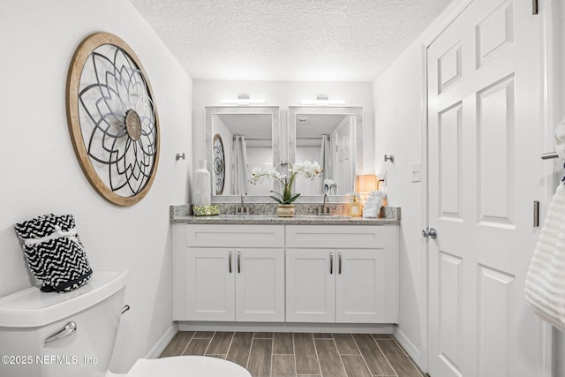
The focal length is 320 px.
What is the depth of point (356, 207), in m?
2.986
